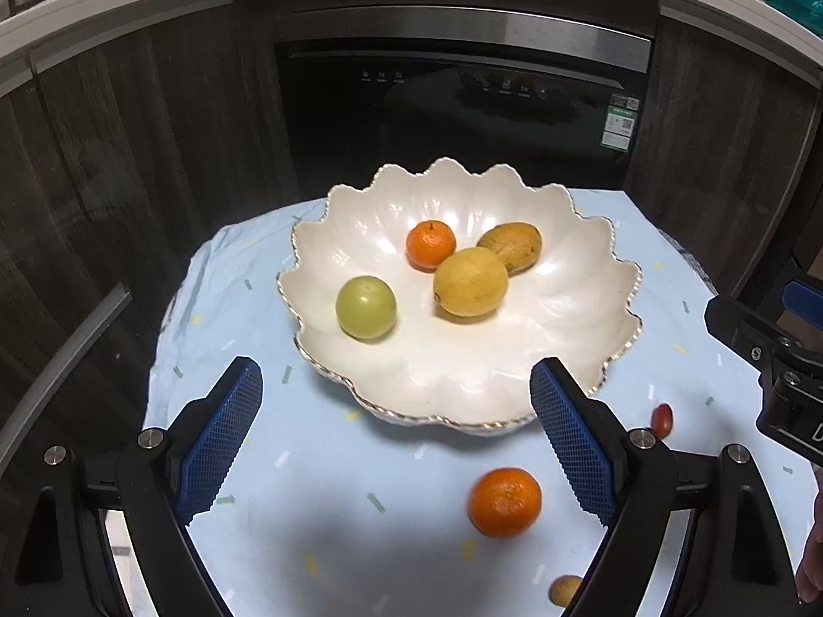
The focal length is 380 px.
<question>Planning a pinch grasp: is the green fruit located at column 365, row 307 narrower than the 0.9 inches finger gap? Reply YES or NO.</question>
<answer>NO</answer>
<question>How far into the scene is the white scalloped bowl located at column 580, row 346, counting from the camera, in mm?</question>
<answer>approx. 268 millimetres</answer>
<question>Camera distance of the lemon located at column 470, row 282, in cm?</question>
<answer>approx. 28.2 centimetres</answer>
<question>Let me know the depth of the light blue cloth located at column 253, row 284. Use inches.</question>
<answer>approx. 13.9 inches</answer>
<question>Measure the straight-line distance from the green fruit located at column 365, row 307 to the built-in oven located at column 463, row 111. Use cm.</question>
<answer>approx. 38.5 centimetres</answer>
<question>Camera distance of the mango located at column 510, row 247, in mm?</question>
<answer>approx. 332 millimetres</answer>
